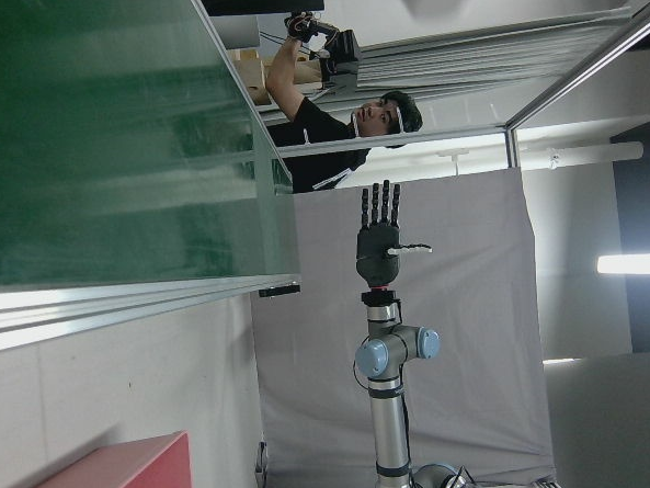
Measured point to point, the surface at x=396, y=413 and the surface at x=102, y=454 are 73.0 cm apart.
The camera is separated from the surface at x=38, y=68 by 19.7 cm.
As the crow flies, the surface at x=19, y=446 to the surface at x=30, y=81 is 41.2 cm.
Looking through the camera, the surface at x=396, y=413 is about 115.1 cm away.
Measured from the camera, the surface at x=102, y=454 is 56.7 cm away.
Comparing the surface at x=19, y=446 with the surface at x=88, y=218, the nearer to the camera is the surface at x=88, y=218.
